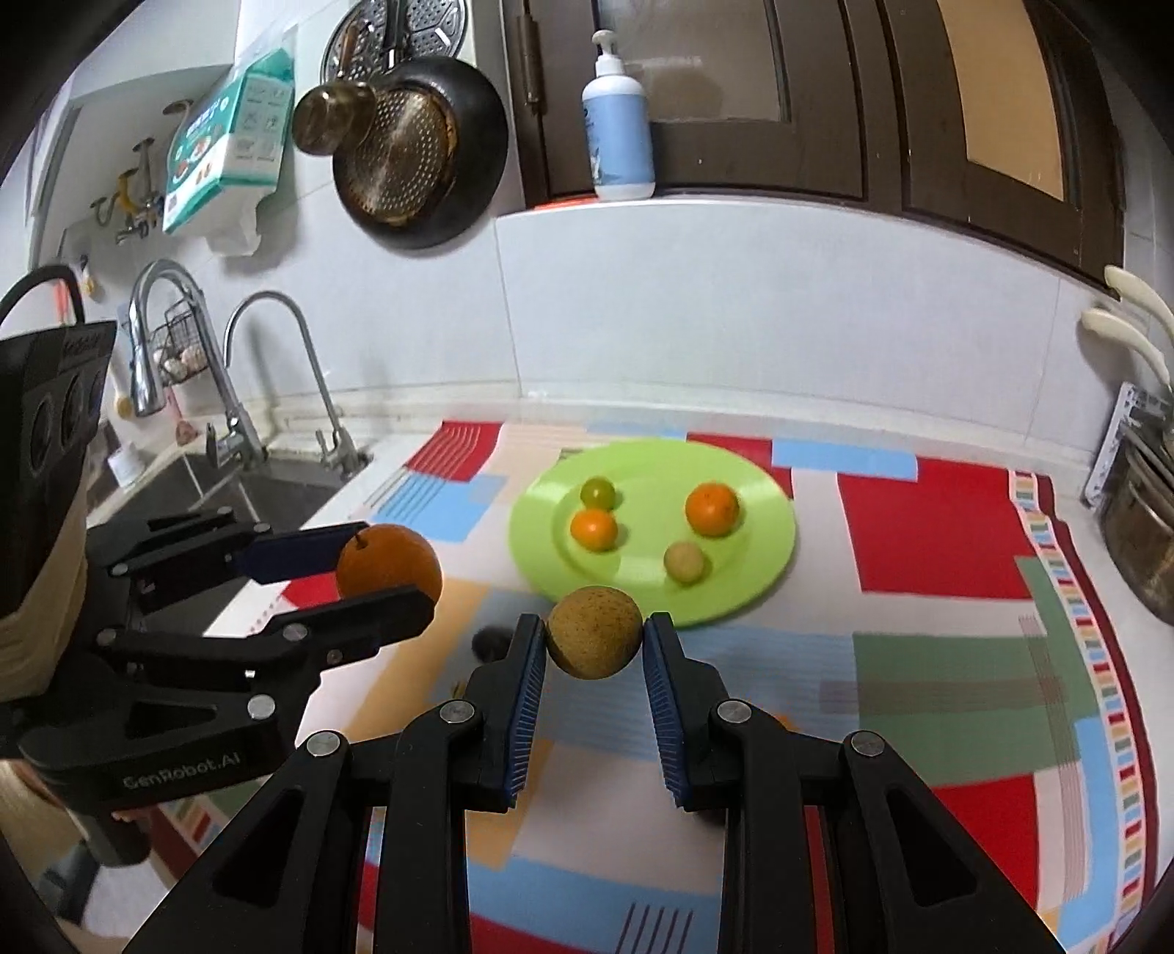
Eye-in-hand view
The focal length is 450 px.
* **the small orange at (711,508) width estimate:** 40 millimetres
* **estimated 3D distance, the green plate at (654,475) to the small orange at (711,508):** 93 millimetres
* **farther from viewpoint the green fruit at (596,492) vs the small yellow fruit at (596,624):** The green fruit
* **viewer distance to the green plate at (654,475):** 397 millimetres
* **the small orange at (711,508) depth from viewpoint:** 314 millimetres
